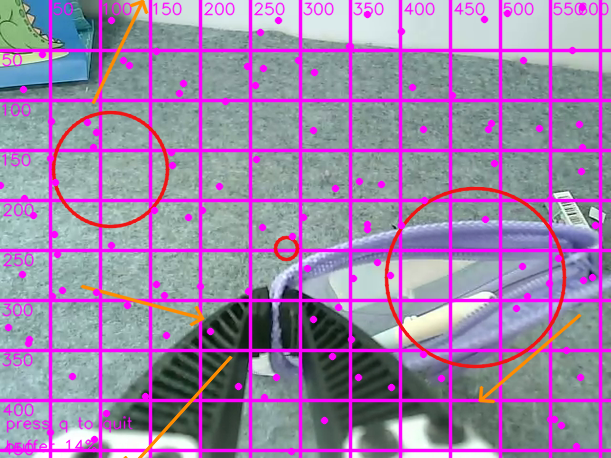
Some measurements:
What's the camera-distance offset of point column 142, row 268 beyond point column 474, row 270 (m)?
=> roughly 0.188 m
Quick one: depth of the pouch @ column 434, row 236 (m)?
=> roughly 0.152 m
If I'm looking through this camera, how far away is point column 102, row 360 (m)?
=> roughly 0.311 m
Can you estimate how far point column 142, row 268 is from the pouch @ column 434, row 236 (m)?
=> roughly 0.263 m
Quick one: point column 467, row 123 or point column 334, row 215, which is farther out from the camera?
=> point column 467, row 123
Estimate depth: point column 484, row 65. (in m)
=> roughly 0.472 m
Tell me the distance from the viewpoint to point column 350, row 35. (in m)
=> roughly 0.512 m
